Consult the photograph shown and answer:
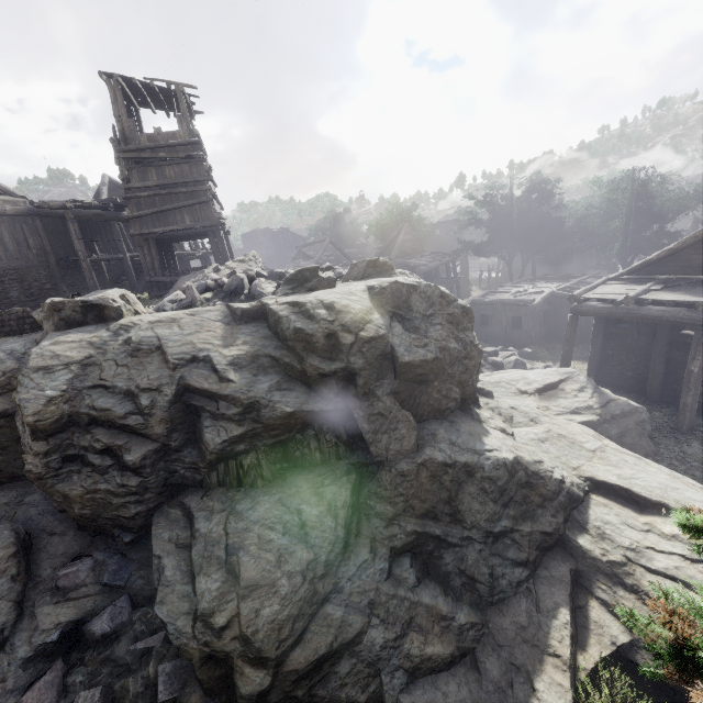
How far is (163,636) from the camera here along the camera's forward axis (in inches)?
241

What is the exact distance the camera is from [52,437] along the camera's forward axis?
6.89 m

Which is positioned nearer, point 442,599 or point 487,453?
point 442,599

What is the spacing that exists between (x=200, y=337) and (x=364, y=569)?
18.5 feet

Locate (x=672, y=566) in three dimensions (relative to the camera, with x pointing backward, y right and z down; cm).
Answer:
(-636, 581, 388)

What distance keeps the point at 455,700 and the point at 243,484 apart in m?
4.89

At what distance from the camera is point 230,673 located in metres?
5.28

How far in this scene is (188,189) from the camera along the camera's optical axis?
50.4 feet

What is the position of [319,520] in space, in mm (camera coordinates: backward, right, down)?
(-6387, -589, 3064)

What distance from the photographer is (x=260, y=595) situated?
5.39 meters

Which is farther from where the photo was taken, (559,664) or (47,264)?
(47,264)

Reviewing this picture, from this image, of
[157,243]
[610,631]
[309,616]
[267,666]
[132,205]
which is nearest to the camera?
[267,666]

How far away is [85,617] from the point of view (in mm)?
6531

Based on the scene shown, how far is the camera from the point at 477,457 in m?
7.32

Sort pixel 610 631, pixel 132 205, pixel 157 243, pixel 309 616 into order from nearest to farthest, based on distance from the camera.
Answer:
pixel 309 616
pixel 610 631
pixel 132 205
pixel 157 243

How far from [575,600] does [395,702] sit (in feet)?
12.3

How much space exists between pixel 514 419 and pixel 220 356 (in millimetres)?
9508

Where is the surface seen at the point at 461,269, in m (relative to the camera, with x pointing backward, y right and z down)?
(-56.66, 17.79, -13.19)

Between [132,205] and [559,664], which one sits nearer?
[559,664]

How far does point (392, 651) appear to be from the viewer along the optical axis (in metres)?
5.65

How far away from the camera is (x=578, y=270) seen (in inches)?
1663

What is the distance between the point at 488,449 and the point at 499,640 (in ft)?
10.6

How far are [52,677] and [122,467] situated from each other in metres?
3.36
